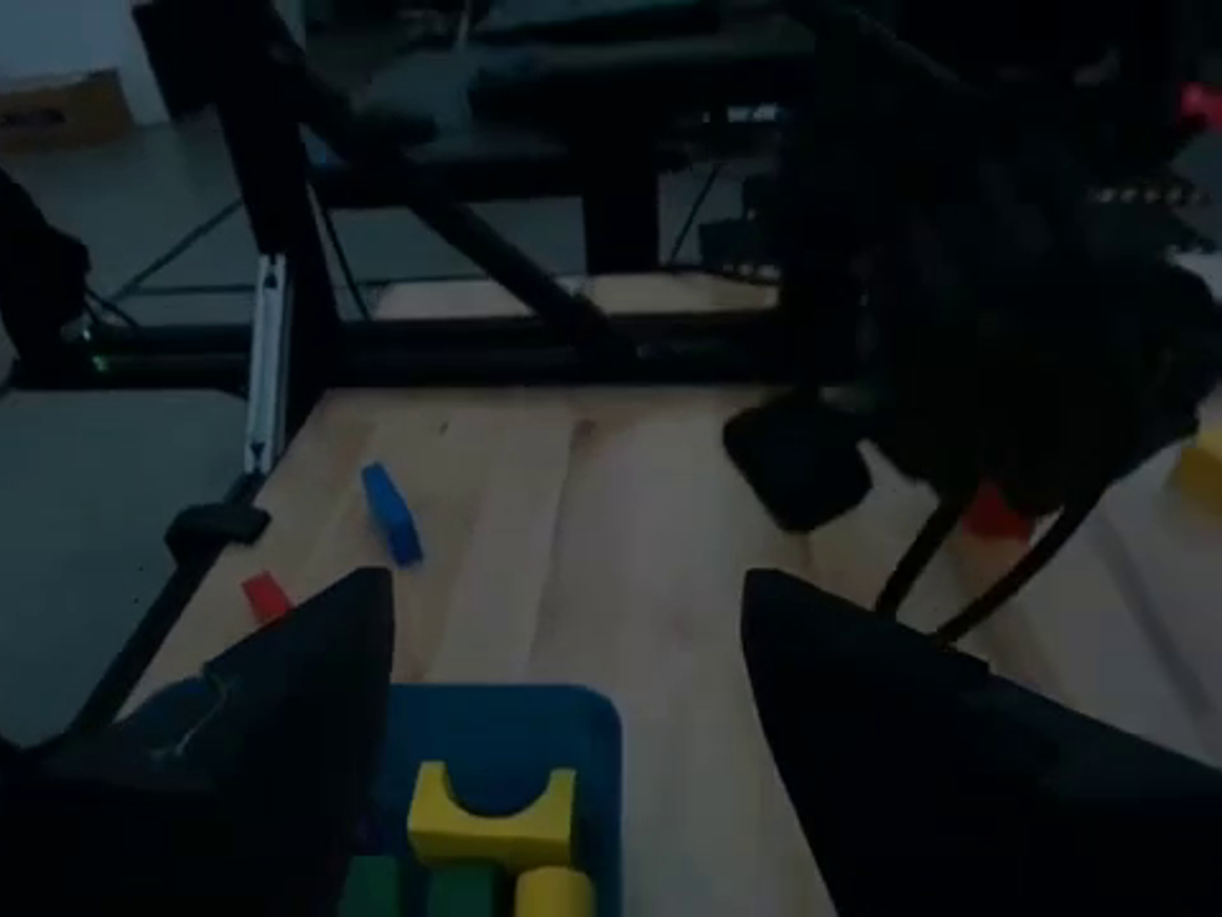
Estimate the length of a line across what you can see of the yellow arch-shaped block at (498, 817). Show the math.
Actual size ≈ 6.0 cm
Opposite edges: (411, 812), (574, 822)
Size in pixels = √((574 − 411)² + (822 − 812)²) = 163 px
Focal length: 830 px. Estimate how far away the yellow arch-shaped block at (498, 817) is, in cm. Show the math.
Depth = focal length × actual size / size in pixels = 830 × 6.0 / 163 = 30.6 cm
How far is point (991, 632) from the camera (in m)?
0.378
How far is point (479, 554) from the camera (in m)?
0.463
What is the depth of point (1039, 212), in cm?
20.8
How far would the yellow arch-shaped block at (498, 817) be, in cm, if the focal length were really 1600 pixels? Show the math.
Depth = focal length × actual size / size in pixels = 1600 × 6.0 / 163 = 58.9 cm
